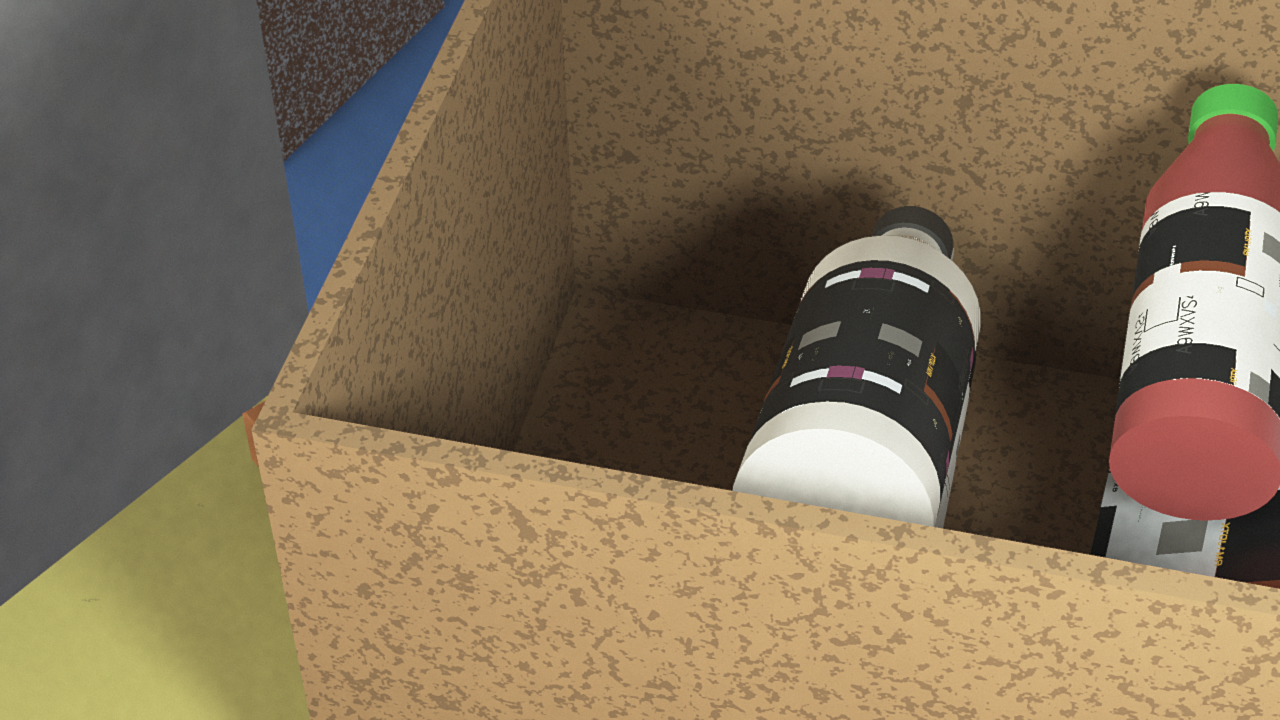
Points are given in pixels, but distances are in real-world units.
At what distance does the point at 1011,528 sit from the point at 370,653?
298mm

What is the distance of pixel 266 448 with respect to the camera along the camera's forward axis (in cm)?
65.3

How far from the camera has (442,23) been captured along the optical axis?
2.654m

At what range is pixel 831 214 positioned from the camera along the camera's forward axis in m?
0.930

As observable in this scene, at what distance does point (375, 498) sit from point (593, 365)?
1.038 feet

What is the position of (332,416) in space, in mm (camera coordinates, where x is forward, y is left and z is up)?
(690, 93, -17)

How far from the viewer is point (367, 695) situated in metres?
0.732

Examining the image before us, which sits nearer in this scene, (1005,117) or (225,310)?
(1005,117)

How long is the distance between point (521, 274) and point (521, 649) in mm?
238

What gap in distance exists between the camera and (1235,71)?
0.832 meters

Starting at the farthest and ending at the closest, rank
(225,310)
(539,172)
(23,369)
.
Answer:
(225,310) > (23,369) > (539,172)

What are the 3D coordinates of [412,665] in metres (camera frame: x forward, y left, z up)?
(0.713, 0.071, -0.096)

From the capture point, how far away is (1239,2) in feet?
2.659

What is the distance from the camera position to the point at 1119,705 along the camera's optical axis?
0.640m

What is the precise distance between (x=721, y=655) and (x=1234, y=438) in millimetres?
171

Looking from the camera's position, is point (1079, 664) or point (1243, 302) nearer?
point (1079, 664)

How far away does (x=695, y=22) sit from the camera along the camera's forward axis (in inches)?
34.53
